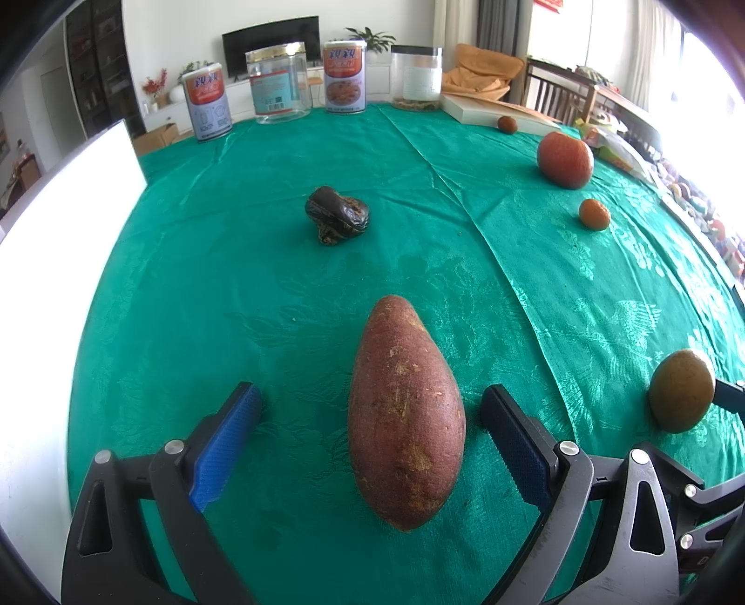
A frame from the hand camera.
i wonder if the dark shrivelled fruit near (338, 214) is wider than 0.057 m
No
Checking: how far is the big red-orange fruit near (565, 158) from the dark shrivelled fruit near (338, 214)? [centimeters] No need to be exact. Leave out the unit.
24
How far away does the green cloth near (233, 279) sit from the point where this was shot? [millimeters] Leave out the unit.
155
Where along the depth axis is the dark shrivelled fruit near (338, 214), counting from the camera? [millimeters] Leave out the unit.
153
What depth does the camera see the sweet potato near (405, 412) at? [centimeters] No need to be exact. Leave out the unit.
7
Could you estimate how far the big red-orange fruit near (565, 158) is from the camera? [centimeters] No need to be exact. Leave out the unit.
21
